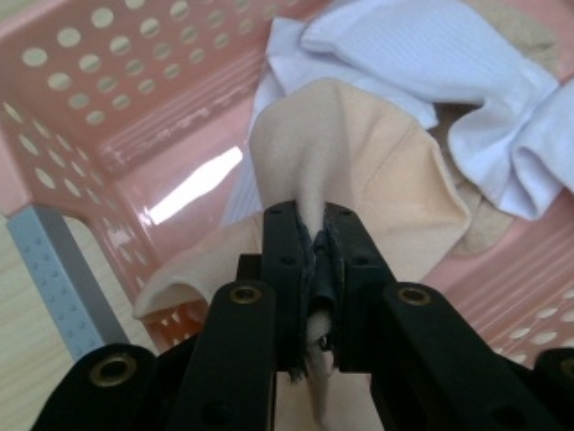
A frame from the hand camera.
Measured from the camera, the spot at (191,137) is two hundred twelve millimetres away.
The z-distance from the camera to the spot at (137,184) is two hundred six millimetres.
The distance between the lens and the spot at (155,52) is one hundred eighty-one millimetres.
